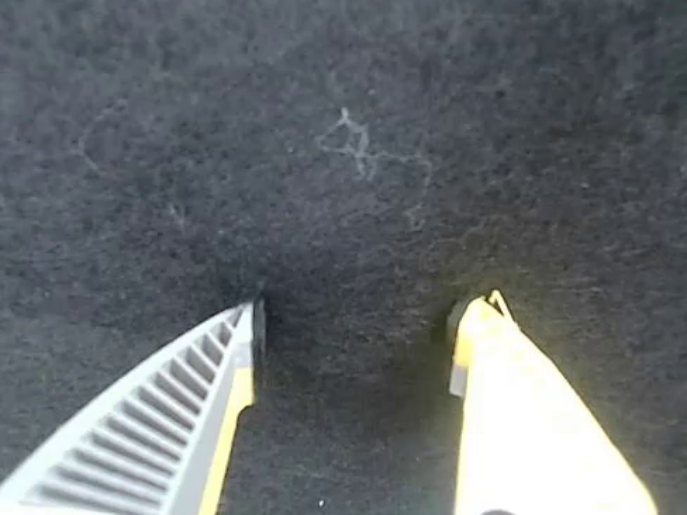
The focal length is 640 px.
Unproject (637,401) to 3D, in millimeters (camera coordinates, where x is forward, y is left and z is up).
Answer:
(137, -59, -29)

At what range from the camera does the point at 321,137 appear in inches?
3.69

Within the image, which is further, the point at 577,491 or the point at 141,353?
the point at 141,353

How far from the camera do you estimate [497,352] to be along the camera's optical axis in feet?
0.341

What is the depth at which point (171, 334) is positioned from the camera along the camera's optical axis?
114 millimetres

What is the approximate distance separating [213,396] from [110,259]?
2.9cm

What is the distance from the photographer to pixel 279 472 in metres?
0.142

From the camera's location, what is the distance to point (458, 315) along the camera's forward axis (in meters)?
0.116

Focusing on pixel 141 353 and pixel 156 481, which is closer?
pixel 156 481

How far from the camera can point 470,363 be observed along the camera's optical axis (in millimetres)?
106

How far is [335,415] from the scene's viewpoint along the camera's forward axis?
0.433 feet

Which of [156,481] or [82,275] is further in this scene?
[82,275]

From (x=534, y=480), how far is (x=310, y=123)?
0.055m

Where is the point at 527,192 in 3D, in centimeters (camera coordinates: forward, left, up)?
(10.3, -2.9, 1.0)

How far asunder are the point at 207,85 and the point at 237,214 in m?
0.022

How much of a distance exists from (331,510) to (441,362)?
5.1cm

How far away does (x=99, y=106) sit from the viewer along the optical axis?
0.088m

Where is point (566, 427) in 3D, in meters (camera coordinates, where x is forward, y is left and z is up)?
(0.091, -0.030, -0.023)

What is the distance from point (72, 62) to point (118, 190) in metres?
0.021

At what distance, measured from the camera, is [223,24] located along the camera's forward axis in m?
0.083

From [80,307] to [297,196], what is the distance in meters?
0.044
